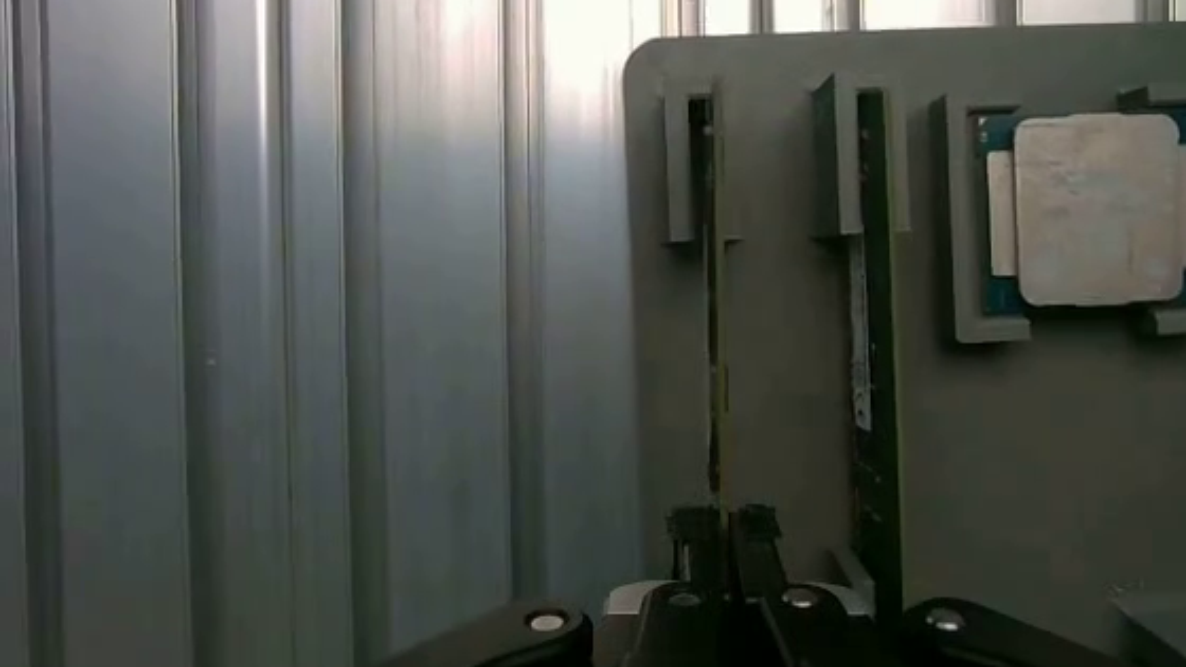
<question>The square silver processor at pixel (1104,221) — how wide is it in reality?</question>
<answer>1.5 in</answer>
